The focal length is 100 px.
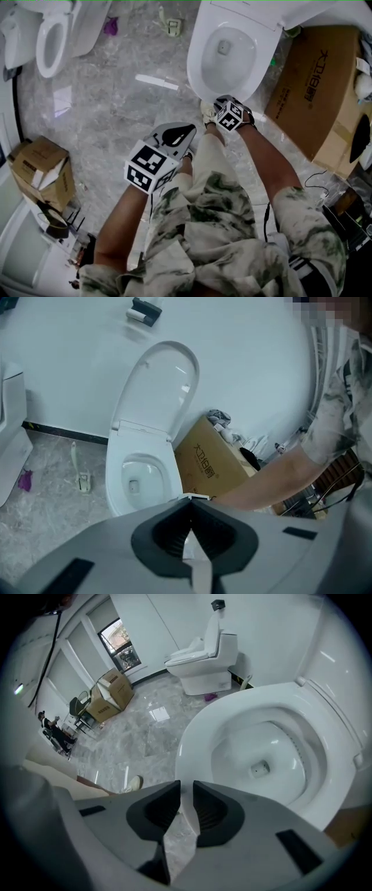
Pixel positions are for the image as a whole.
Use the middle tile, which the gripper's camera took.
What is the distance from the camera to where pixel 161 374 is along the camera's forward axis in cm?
47.4

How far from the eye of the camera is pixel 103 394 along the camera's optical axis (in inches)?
23.52

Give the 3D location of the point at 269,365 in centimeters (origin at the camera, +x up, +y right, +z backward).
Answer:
(86.5, 88.3, -75.7)

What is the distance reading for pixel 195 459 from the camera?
39.65 inches

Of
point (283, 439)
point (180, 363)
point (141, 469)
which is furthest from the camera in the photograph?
point (283, 439)

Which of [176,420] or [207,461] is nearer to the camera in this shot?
[176,420]

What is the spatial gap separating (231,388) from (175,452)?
0.962 meters

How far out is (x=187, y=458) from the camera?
1.109 m

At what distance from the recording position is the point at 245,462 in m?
0.822

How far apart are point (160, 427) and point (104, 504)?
695 millimetres

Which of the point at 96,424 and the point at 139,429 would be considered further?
the point at 96,424

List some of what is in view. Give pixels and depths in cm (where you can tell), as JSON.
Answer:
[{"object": "white wall", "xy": [245, 353]}, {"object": "white oval toilet seat", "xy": [160, 384], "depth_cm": 50.4}]

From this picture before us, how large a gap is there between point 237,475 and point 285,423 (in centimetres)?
232.8

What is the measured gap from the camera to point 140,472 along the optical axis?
26.51 inches

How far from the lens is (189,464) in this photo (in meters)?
1.062

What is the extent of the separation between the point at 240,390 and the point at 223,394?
0.719 ft

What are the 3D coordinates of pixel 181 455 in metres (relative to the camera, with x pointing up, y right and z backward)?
(-0.113, -0.057, -1.208)

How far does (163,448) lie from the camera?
0.651 metres
